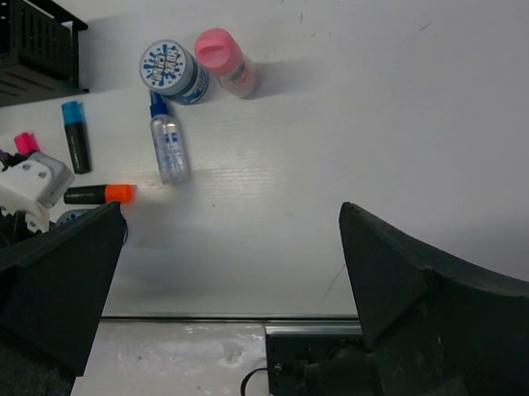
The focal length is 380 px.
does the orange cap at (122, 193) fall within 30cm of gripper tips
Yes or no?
no
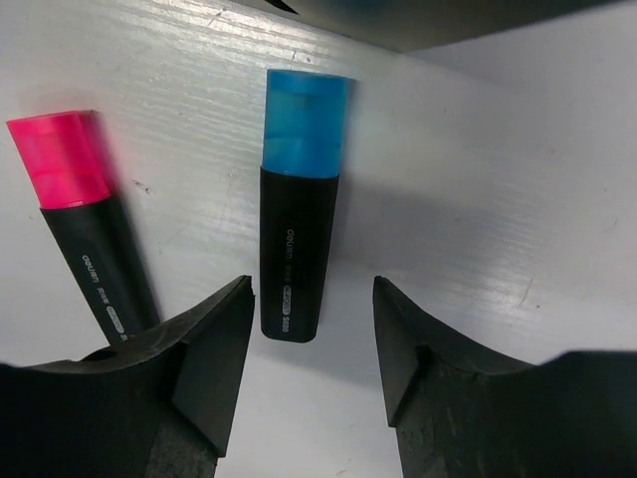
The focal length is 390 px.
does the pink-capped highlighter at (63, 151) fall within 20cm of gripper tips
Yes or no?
yes
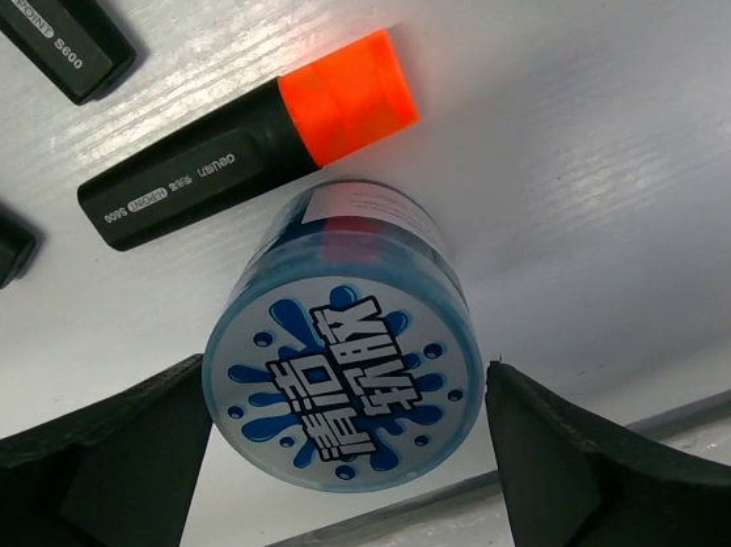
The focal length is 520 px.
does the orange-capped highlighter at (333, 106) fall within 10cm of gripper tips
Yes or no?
yes
